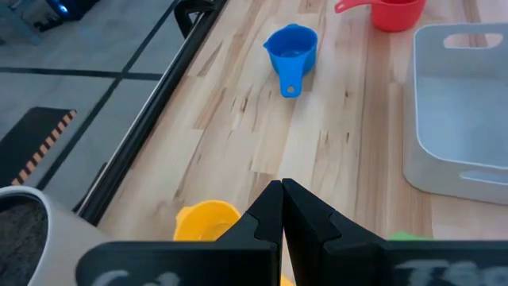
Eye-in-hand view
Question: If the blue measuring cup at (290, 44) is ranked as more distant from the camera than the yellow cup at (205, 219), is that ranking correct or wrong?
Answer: Correct.

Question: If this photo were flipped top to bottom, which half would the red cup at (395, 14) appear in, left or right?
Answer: Right.

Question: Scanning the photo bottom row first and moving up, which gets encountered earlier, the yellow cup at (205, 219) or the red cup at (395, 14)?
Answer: The yellow cup.

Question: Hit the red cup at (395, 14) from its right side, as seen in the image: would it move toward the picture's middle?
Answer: Yes.

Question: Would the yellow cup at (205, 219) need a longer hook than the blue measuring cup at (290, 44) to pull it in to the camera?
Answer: No.

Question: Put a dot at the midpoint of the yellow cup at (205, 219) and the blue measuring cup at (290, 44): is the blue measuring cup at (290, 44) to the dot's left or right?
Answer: Right.

